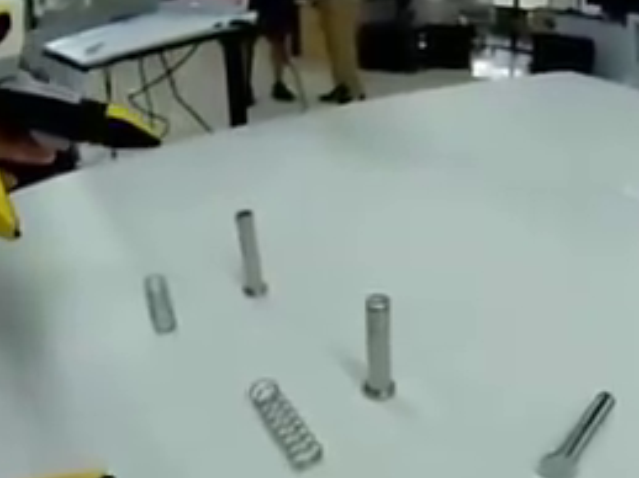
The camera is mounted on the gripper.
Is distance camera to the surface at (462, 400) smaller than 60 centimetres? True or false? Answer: True
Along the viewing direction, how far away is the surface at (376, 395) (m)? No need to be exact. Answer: 0.26
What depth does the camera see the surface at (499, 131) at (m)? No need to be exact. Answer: 0.67
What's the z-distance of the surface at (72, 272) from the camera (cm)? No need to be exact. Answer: 40
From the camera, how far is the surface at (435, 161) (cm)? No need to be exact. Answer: 57
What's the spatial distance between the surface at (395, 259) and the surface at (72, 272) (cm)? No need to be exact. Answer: 26
